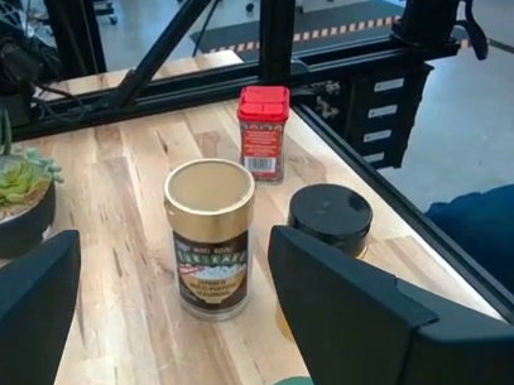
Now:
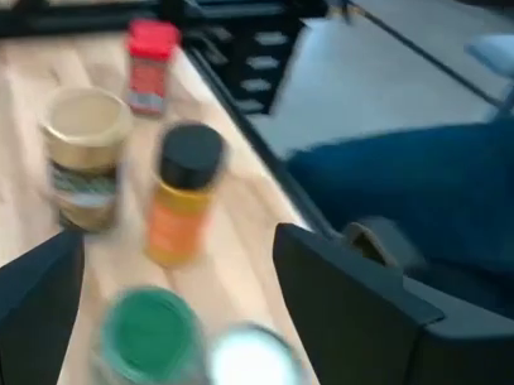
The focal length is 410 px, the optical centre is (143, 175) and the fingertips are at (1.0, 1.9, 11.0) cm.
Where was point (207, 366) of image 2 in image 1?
out of view
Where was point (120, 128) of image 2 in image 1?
[244, 195]
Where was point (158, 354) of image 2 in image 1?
out of view
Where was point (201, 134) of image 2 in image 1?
[332, 195]
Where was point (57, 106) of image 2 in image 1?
[177, 178]
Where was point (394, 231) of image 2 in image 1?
out of view
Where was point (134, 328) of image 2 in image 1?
out of view
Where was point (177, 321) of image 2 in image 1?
out of view
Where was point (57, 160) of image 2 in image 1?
[179, 233]
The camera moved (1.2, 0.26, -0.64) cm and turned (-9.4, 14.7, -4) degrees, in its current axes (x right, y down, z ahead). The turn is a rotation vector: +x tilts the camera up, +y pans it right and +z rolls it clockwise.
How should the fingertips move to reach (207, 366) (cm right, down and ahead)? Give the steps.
In image 1: out of view, so can't triangulate
Estimated depth ≈ 24.4 cm
Right of the camera = (x - centre x) × depth / focal length = (207 - 143) × 24.4 / 410 = 3.8 cm
Down from the camera = (y - centre y) × depth / focal length = (366 - 175) × 24.4 / 410 = 11.4 cm
From the fingertips = (right, down, depth) - fingertips = (3.8, 11.4, 24.4) - (1.0, 1.9, 11.0) = (2.8, 9.5, 13.4) cm
Would closing now pinch that exact spot? no
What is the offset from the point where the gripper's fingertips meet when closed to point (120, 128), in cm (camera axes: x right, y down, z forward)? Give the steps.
In image 1: (244, 195)
Lens distortion: small
Without the rotation = (244, 195) rotated by (9.4, -14.7, 4) degrees = (138, 131)
Shift in x = 138 - 120 = 18 px
Pixels from centre = 138 - 143 = -5 px
Depth = (focal length × move right - pixels from centre × move ahead) / shift = (410 × 1.2 - (-5) × (-0.64)) / 18 = (492 - 3.2) / 18 = 488.8 / 18 = 27.2 cm
Right of the camera = (x - centre x) × depth / focal length = (120 - 143) × 27.2 / 410 = -1.5 cm
Down from the camera = (y - centre y) × depth / focal length = (128 - 175) × 27.2 / 410 = -3.1 cm
From the fingertips = (right, down, depth) - fingertips = (-1.5, -3.1, 27.2) - (1.0, 1.9, 11.0) = (-2.5, -5.0, 16.2) cm
Would closing now pinch that exact spot? no
